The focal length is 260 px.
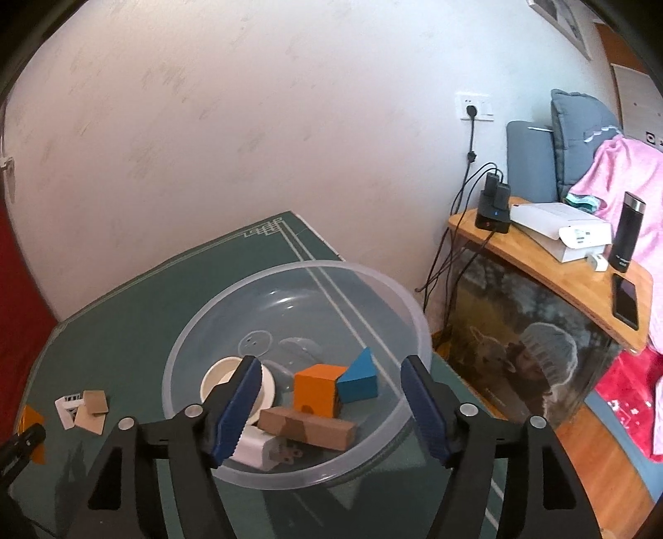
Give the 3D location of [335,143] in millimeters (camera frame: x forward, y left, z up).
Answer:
(503, -5, 331)

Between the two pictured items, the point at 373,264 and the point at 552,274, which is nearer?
the point at 552,274

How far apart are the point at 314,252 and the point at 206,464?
0.334m

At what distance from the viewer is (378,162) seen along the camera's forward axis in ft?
1.816

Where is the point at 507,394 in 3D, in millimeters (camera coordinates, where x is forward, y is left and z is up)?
(631, -558, -329)

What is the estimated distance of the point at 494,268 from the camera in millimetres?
561

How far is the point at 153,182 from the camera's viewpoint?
1.346 feet

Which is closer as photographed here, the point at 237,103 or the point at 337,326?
the point at 337,326

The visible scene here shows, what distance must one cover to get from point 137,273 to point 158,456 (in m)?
0.608

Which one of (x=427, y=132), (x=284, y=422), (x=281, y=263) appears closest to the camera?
(x=284, y=422)

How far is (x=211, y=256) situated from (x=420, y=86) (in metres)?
0.646

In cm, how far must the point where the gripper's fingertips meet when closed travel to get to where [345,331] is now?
10.6

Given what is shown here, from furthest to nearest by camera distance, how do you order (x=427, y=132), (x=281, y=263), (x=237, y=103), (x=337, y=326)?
(x=427, y=132) > (x=237, y=103) > (x=281, y=263) > (x=337, y=326)

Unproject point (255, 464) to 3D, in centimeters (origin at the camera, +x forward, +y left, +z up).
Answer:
(12.2, 4.6, -10.3)

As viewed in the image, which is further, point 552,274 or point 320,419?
point 552,274

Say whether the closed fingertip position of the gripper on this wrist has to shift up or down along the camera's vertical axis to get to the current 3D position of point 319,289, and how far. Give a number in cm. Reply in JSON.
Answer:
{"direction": "up", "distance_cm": 3.9}

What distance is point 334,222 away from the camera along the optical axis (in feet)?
1.964

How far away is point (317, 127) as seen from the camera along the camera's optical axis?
1.550ft

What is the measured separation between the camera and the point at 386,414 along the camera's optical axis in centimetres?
16.2

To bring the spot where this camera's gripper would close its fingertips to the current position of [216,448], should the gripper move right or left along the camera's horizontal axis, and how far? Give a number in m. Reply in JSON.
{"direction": "left", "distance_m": 0.035}

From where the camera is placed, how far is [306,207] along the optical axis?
0.559 meters

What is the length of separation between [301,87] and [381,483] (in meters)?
0.632

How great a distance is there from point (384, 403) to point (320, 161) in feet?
1.669

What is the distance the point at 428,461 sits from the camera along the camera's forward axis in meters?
0.129

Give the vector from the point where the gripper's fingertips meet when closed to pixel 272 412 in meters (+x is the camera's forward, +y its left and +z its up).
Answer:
(0.019, 0.040, -0.041)

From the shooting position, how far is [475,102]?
0.518 metres

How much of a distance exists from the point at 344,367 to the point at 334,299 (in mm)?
92
